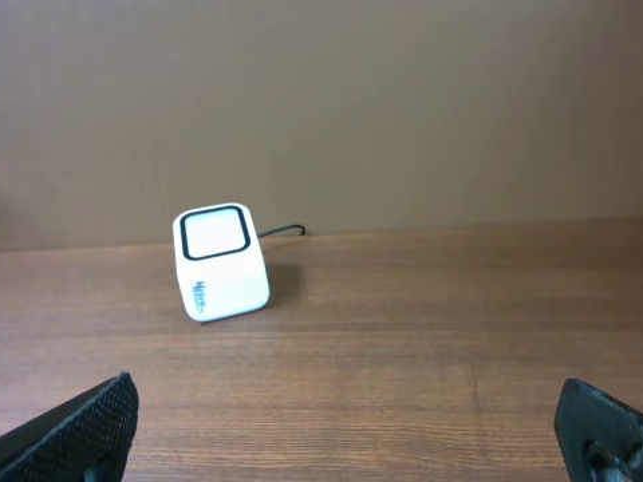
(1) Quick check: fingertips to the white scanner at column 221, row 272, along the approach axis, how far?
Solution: 32.1 centimetres.
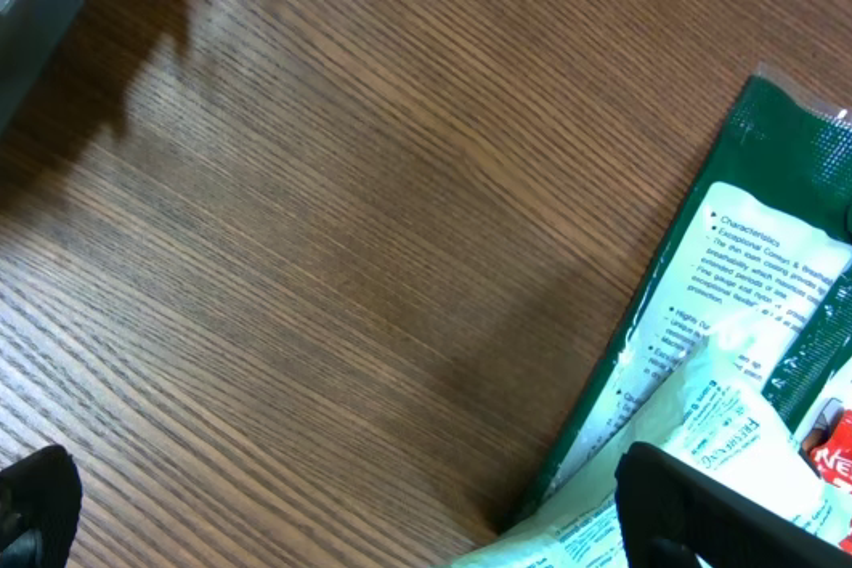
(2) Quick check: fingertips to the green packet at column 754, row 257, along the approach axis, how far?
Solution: 9.2 centimetres.
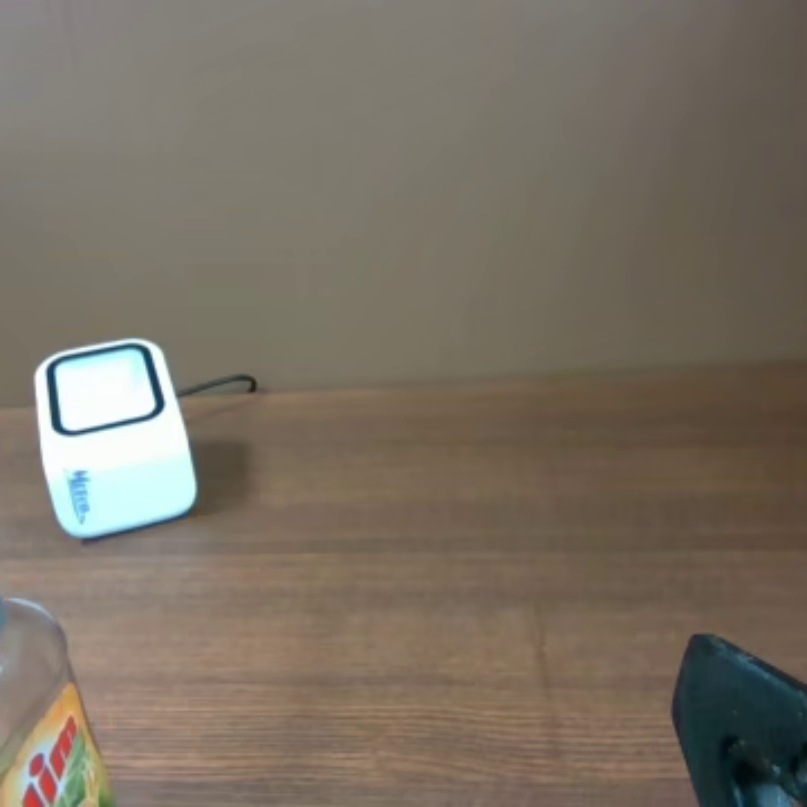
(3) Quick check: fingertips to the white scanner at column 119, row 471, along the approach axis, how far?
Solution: 31.8 centimetres.
